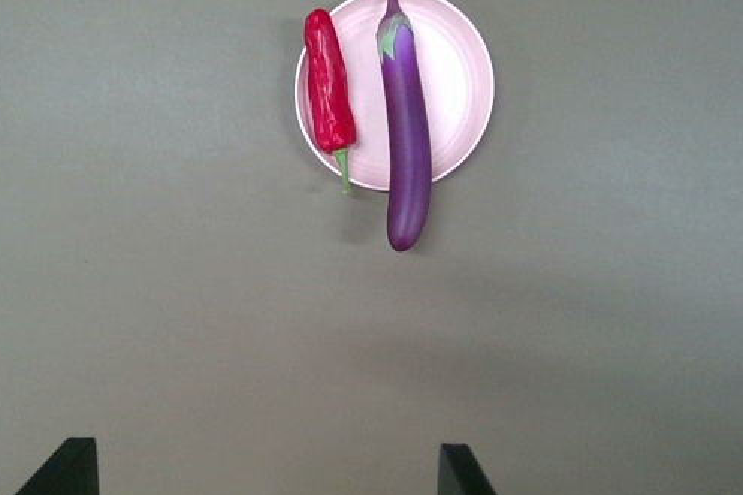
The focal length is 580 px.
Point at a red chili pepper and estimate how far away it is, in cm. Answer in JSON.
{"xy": [335, 132], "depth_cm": 56.6}
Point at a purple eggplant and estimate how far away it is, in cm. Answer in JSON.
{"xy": [411, 172], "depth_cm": 55.2}
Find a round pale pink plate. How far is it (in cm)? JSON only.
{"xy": [455, 63], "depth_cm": 58.6}
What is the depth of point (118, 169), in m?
0.63
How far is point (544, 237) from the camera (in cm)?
61.4
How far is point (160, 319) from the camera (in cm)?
65.2
